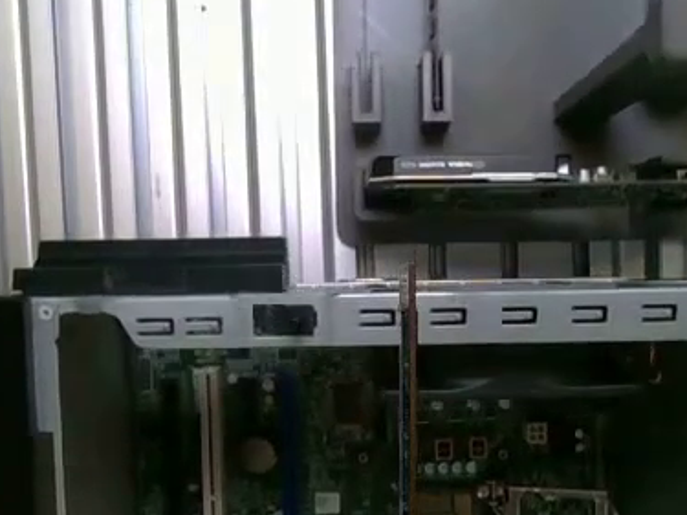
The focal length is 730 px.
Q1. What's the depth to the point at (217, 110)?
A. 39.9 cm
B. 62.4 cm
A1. A. 39.9 cm

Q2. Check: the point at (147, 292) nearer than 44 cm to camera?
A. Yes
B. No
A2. A. Yes

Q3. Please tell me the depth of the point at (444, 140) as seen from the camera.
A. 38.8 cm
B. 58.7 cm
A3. A. 38.8 cm

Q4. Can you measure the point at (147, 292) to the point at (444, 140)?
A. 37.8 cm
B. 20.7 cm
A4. B. 20.7 cm

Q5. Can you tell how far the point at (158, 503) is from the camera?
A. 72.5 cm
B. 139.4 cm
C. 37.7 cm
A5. C. 37.7 cm

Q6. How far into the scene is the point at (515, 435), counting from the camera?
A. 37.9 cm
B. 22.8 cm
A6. A. 37.9 cm

